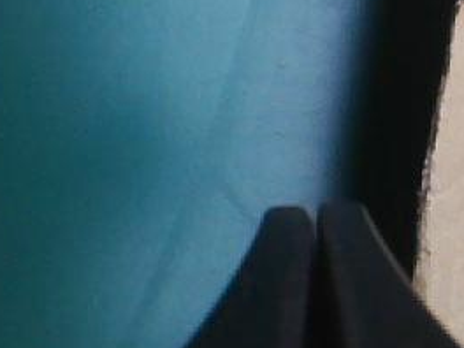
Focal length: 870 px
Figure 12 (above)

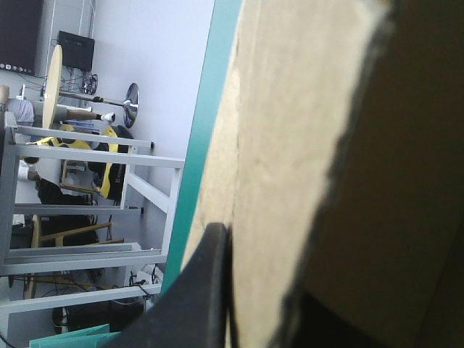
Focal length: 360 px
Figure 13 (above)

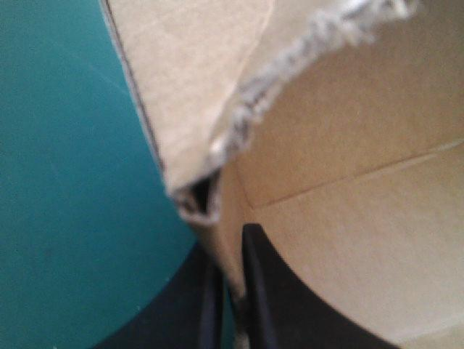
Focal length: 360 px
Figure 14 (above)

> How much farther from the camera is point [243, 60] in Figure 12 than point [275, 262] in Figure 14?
14.1cm.
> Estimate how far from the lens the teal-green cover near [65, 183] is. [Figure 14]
~25.3cm.
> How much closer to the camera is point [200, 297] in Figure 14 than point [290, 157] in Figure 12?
16.3cm.
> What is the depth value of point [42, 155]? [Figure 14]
~25.3cm.
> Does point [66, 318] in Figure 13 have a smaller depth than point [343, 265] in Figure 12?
No.
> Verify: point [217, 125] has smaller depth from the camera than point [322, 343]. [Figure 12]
No.
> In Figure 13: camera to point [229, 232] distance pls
~10.7cm.
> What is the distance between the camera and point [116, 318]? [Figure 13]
~223.5cm.
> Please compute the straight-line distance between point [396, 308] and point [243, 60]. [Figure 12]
~14.9cm.
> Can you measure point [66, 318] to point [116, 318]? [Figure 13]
~28.6cm.
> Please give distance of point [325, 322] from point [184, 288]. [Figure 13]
~3.1cm.
